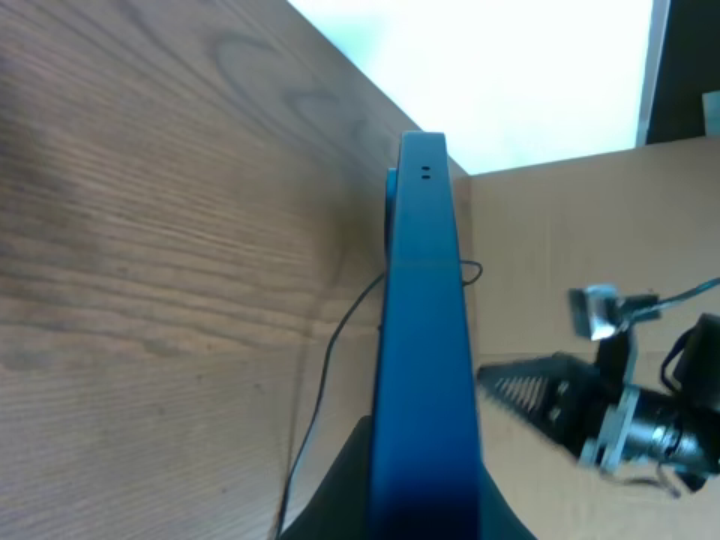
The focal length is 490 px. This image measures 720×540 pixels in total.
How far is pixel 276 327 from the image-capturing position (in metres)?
0.46

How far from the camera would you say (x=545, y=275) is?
0.99 meters

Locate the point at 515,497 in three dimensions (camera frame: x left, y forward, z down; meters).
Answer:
(-0.327, 0.990, 0.478)

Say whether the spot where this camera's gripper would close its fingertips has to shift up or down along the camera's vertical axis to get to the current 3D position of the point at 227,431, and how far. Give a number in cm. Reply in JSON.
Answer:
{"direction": "down", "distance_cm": 9.3}

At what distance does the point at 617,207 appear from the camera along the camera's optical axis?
36.58 inches

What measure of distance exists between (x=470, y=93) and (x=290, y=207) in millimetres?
391

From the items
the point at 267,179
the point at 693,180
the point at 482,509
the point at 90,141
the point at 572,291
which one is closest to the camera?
the point at 482,509

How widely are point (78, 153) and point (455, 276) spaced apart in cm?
29.3

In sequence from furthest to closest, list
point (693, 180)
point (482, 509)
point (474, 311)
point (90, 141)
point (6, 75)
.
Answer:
point (474, 311)
point (693, 180)
point (90, 141)
point (6, 75)
point (482, 509)

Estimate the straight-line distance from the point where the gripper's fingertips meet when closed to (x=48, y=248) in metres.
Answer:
0.27

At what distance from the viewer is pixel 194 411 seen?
14.51 inches

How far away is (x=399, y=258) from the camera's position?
9.6 cm

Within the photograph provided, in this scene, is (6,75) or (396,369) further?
(6,75)

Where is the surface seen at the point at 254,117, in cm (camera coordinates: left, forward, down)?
(9.5, 45.6, -13.9)

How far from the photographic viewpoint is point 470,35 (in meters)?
0.58

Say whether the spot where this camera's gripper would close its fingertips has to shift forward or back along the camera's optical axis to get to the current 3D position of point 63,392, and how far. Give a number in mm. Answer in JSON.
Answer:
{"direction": "forward", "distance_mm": 195}

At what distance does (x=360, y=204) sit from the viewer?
2.058 feet

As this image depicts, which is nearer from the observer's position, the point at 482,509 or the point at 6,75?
the point at 482,509

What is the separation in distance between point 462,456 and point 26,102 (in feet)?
1.04

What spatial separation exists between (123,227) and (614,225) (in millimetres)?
894

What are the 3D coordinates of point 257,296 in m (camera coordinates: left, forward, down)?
(0.089, 0.440, 0.023)

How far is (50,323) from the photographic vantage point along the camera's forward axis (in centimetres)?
28.6

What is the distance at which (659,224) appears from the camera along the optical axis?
0.89 metres

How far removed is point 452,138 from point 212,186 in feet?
1.98

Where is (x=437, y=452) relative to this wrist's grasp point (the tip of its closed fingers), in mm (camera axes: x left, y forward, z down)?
(-1, -29, -9)

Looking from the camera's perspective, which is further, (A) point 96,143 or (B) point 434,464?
(A) point 96,143

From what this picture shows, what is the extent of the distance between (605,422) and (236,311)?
300mm
